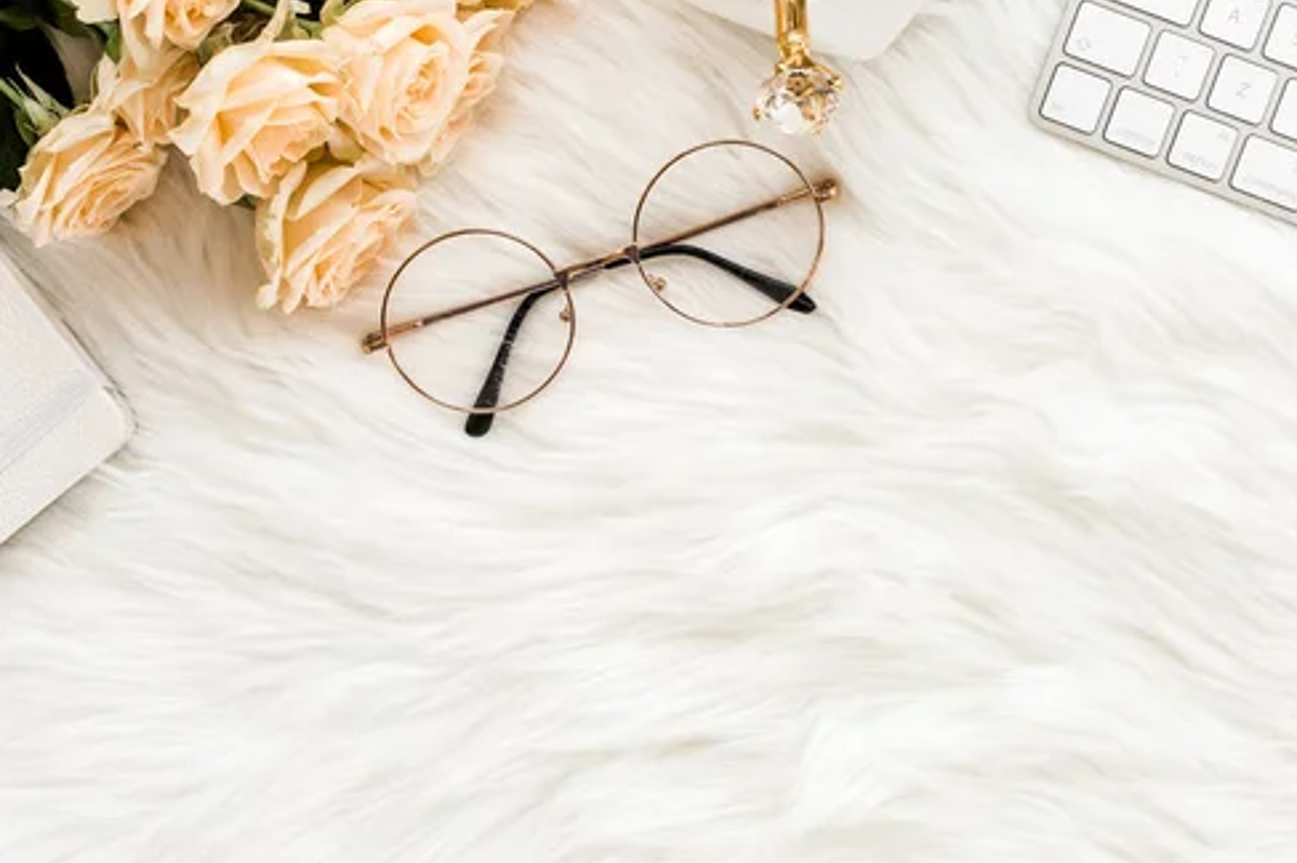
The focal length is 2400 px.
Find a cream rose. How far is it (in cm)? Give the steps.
Pixel: (259, 113)
Endpoints: (198, 179), (323, 43)
Size in pixels = √((323 - 198)² + (179 - 43)²) = 185 px
Real size ≈ 4.7 cm
Depth = focal length · real size / size in pixels = 2400 · 4.7 / 185 = 61.0 cm
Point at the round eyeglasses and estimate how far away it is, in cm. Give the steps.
Pixel: (677, 249)
Endpoints: (368, 350), (837, 195)
Size in pixels = √((837 - 368)² + (350 - 195)²) = 494 px
Real size ≈ 14.2 cm
Depth = focal length · real size / size in pixels = 2400 · 14.2 / 494 = 69.0 cm
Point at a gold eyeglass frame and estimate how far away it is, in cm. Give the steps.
Pixel: (603, 267)
Endpoints: (368, 352), (837, 193)
Size in pixels = √((837 - 368)² + (352 - 193)²) = 495 px
Real size ≈ 14.2 cm
Depth = focal length · real size / size in pixels = 2400 · 14.2 / 495 = 68.8 cm
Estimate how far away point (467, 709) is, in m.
0.69
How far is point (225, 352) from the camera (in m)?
0.70
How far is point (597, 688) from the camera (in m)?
0.69
